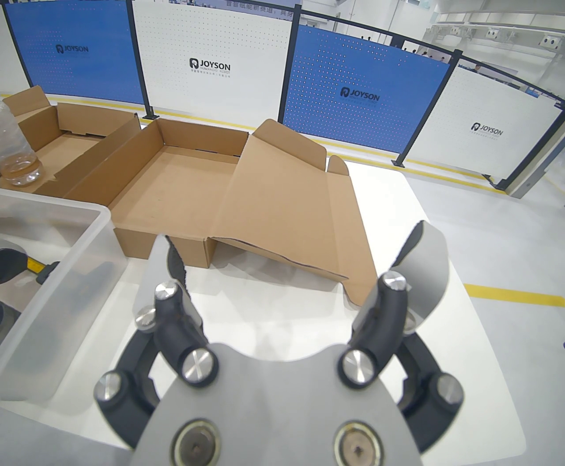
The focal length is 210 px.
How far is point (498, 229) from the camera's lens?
1.758 m

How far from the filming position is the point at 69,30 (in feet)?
5.745

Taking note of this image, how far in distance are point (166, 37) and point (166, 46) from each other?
0.079 meters

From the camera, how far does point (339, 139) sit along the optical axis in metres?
2.383

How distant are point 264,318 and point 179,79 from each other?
8.566 feet

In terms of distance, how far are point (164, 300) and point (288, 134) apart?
0.474 metres

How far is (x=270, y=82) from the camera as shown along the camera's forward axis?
2039 millimetres

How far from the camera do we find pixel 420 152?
232.2 cm

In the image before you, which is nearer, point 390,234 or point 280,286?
point 280,286

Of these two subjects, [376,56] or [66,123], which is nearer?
[66,123]

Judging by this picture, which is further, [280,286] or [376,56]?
[376,56]

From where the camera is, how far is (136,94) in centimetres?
218.7

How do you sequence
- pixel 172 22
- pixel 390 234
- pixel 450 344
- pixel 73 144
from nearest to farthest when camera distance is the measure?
1. pixel 450 344
2. pixel 390 234
3. pixel 73 144
4. pixel 172 22

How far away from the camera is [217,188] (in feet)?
1.410

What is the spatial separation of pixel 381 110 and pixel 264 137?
2162mm

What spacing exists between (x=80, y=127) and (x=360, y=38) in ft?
7.233

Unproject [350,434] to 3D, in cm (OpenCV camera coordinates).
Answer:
(1.6, 4.9, 4.7)

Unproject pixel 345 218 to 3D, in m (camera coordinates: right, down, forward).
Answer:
(0.127, -0.011, 0.422)

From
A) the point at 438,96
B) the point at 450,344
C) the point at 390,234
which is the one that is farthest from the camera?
the point at 438,96

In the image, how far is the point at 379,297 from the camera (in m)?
0.078

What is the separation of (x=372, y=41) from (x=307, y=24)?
0.608 m

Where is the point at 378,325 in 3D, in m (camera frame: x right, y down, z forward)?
(0.032, 0.033, 0.069)

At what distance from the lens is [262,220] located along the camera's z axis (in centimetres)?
31.4
